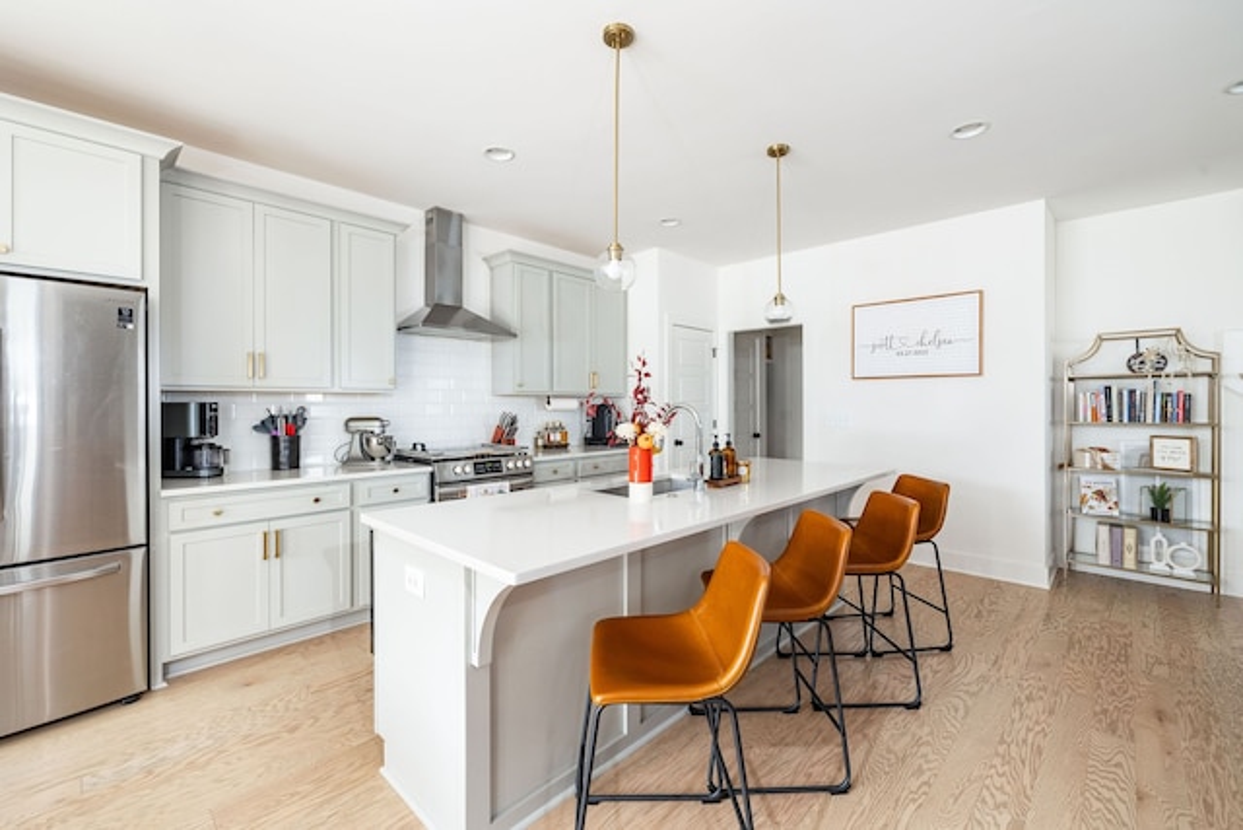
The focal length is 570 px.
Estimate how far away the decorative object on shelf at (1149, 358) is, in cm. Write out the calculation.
Edge pixels: (1126, 360), (1169, 360)
Physical span: about 29.7 cm
Span in the image = 1169 - 1126 = 43 px
Depth = focal length * physical span / span in the image = 570 * 29.7 / 43 = 393.7 cm
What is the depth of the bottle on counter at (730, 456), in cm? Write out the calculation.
Edge pixels: (727, 433), (733, 478)
Physical span: about 21.4 cm
Span in the image = sqrt((733 - 727)^2 + (478 - 433)^2) = 45 px
Depth = focal length * physical span / span in the image = 570 * 21.4 / 45 = 271.1 cm
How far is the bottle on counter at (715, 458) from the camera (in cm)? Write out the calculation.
Edge pixels: (716, 435), (716, 481)
Physical span: about 21.6 cm
Span in the image = 481 - 435 = 46 px
Depth = focal length * physical span / span in the image = 570 * 21.6 / 46 = 267.7 cm
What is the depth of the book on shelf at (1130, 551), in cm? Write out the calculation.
Edge pixels: (1130, 526), (1130, 570)
Physical span: about 30.4 cm
Span in the image = 570 - 526 = 44 px
Depth = focal length * physical span / span in the image = 570 * 30.4 / 44 = 393.8 cm
